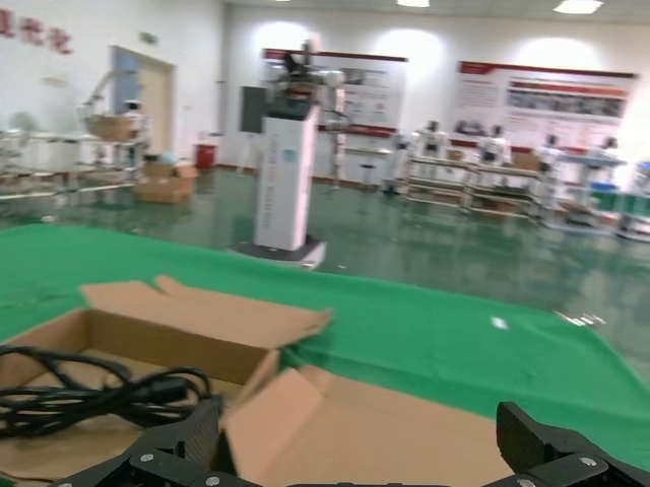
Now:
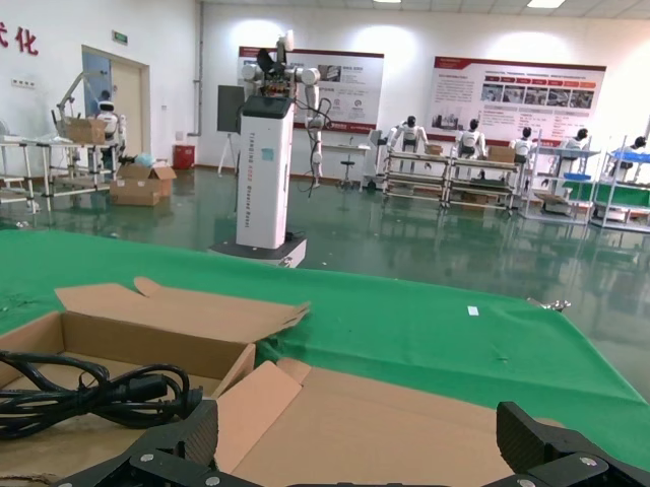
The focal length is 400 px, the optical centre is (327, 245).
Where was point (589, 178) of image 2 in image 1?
[616, 188]
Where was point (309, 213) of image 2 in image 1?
[327, 216]
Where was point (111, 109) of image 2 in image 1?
[137, 107]
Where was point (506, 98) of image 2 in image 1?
[531, 105]
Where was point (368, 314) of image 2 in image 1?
[391, 322]
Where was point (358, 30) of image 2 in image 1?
[382, 34]
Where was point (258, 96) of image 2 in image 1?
[281, 98]
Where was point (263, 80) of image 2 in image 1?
[286, 82]
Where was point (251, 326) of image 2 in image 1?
[273, 331]
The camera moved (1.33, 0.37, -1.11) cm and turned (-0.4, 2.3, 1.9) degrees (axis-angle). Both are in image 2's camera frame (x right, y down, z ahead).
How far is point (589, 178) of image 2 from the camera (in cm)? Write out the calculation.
In image 1: (616, 188)
Lens distortion: small
With the camera's turn undone = (616, 188) rotated by (0.4, -2.3, -1.9) degrees = (591, 178)
Shift in x = 591 - 589 = 2 px, too small to triangulate
Depth ≈ 519.2 cm
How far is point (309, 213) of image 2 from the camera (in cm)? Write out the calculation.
In image 1: (327, 216)
Lens distortion: small
With the camera's turn undone = (327, 216) rotated by (0.4, -2.3, -1.9) degrees = (310, 213)
Shift in x = 310 - 309 = 1 px, too small to triangulate
Depth ≈ 482.4 cm
